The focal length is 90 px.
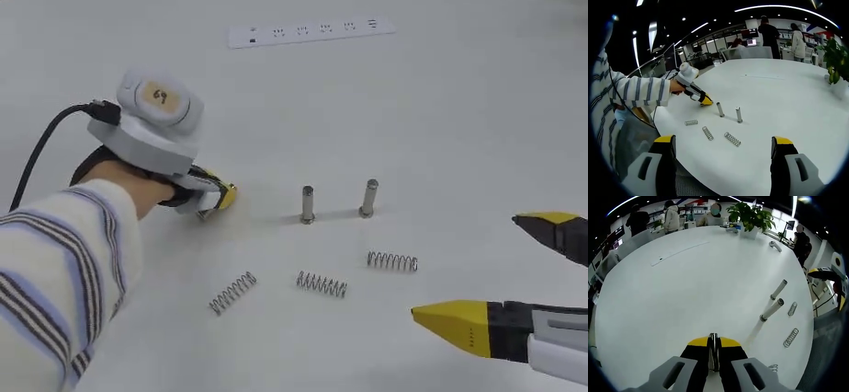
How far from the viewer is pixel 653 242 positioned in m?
0.444

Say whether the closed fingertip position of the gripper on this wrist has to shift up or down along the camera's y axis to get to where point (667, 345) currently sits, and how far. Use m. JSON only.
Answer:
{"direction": "down", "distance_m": 0.019}

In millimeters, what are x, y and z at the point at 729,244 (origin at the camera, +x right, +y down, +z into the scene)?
(68, -262, 367)

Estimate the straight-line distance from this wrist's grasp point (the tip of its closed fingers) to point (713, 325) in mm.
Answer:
26

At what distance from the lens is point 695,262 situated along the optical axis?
9.51 inches

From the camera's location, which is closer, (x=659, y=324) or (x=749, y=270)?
(x=659, y=324)

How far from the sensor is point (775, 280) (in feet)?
0.747

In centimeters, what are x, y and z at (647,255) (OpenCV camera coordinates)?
(-34.8, -21.2, 29.4)

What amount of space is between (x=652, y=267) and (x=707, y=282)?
0.722 ft

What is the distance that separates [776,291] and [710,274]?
0.165 meters

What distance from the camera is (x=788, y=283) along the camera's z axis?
8.96 inches

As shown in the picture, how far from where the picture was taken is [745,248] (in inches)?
14.06

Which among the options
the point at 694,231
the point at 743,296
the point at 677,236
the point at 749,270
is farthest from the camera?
the point at 694,231

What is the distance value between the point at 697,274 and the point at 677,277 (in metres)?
0.051

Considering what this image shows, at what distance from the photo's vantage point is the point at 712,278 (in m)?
0.203

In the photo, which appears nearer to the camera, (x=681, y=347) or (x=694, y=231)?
(x=681, y=347)

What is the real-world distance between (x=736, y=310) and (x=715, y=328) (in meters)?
0.053

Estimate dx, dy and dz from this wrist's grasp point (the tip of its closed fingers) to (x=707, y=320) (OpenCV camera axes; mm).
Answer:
(-17, -20, 26)

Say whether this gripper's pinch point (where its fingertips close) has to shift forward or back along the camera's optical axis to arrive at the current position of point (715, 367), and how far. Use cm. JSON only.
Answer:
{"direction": "back", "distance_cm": 2.6}

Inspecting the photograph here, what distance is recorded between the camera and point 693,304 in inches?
6.17

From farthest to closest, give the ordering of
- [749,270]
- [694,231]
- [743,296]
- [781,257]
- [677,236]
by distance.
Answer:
[694,231] → [677,236] → [781,257] → [749,270] → [743,296]

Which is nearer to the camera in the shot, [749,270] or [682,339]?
[682,339]

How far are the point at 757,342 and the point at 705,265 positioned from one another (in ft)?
0.734

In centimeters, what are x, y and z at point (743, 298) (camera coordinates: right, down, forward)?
(5.8, 0.2, 17.3)

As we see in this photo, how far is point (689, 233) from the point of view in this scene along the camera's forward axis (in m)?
0.528

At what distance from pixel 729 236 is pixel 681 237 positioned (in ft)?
1.098

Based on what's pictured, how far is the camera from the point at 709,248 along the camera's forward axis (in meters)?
0.313
